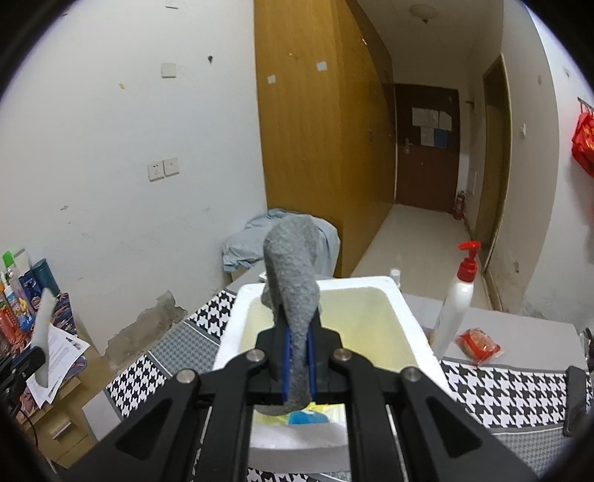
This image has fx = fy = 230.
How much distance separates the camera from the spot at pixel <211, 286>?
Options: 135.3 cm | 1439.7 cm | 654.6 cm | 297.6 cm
135.3 cm
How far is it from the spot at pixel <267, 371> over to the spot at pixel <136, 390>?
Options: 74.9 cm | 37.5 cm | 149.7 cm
37.5 cm
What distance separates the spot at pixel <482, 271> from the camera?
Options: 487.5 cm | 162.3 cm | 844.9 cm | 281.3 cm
162.3 cm
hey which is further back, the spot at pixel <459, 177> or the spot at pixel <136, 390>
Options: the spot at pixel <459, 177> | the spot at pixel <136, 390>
the spot at pixel <459, 177>
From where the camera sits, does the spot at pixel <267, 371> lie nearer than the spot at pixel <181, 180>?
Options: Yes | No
Yes
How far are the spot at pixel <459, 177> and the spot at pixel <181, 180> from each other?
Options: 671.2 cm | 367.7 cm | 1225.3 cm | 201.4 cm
367.7 cm
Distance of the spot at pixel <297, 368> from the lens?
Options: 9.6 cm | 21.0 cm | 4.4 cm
9.6 cm
